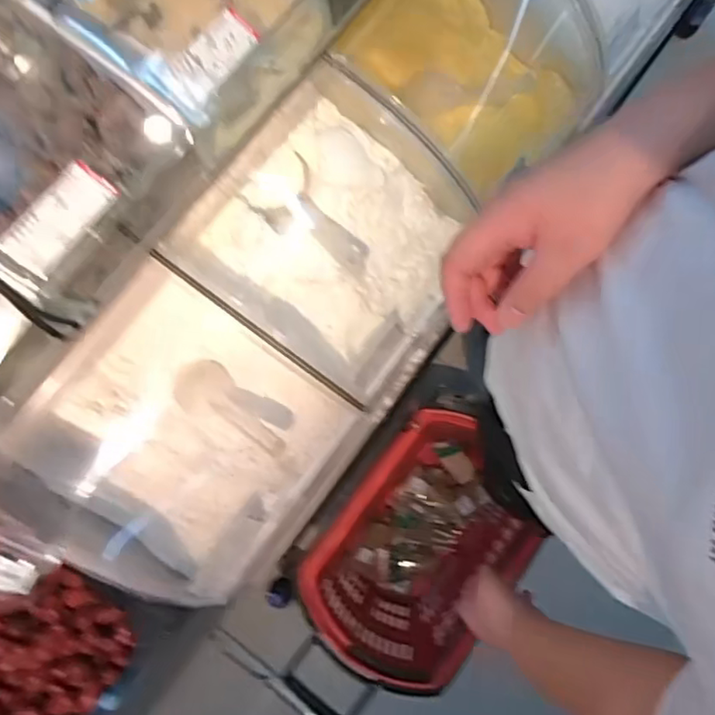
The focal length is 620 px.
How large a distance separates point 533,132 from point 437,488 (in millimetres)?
833

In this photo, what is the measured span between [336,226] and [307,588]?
70.5cm

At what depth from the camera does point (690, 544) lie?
242 mm

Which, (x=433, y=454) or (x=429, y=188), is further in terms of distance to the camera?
(x=433, y=454)

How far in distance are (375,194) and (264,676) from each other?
1.199 metres

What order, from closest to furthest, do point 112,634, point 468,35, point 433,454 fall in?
1. point 112,634
2. point 468,35
3. point 433,454

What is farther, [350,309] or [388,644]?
[388,644]

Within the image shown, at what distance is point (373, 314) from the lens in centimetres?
84.4

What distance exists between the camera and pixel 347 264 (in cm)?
80.5

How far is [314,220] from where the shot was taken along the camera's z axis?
2.627ft

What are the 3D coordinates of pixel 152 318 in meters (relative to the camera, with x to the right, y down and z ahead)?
(-0.260, -0.054, 0.818)

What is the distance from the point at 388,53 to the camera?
0.957 metres

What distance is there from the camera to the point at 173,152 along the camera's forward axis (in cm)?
61.4

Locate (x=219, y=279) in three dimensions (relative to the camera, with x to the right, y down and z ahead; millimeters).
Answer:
(-167, -98, 764)

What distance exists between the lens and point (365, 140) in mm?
802

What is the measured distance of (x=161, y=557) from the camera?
0.819 m

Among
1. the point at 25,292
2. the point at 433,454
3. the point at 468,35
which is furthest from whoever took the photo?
the point at 433,454

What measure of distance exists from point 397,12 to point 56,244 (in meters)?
0.663

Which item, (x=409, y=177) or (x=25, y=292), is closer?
(x=25, y=292)

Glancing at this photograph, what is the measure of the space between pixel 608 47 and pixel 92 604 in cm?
100.0

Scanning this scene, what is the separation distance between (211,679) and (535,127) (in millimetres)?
1484

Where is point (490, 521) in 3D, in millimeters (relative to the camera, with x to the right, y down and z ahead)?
(298, 358, 1385)

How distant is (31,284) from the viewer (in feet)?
1.805
